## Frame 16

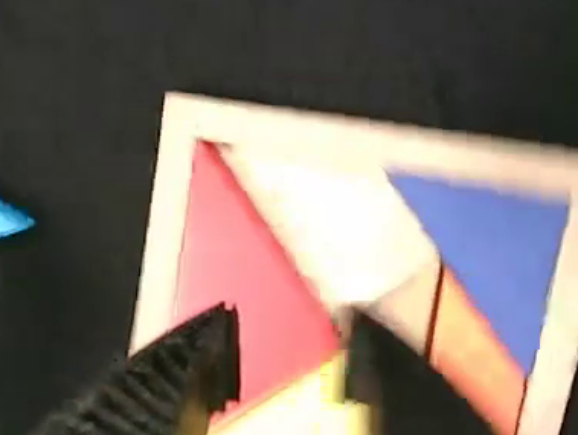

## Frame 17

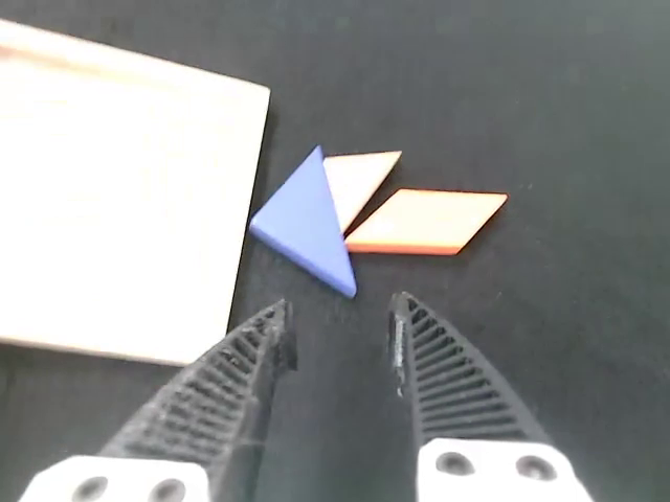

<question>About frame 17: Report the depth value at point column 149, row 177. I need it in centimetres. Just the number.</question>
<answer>18.3</answer>
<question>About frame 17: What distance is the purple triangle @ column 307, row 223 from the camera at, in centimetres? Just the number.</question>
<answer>18.4</answer>
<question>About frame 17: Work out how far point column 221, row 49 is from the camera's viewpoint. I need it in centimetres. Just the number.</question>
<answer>21.8</answer>
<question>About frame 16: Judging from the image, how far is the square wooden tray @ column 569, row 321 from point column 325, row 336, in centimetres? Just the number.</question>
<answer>6.4</answer>
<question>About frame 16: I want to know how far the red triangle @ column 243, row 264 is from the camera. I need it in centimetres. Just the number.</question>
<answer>18.6</answer>
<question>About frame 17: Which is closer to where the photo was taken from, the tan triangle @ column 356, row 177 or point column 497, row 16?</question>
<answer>tan triangle @ column 356, row 177</answer>
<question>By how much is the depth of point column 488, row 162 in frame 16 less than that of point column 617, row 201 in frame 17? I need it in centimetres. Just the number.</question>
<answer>5.5</answer>
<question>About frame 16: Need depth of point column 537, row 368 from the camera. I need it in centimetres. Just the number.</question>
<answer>17.9</answer>
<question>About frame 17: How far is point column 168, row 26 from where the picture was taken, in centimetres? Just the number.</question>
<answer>21.8</answer>
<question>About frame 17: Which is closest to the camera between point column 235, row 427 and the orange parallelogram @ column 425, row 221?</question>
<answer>point column 235, row 427</answer>
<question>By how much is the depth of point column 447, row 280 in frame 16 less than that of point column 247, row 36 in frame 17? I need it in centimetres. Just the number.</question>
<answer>4.5</answer>
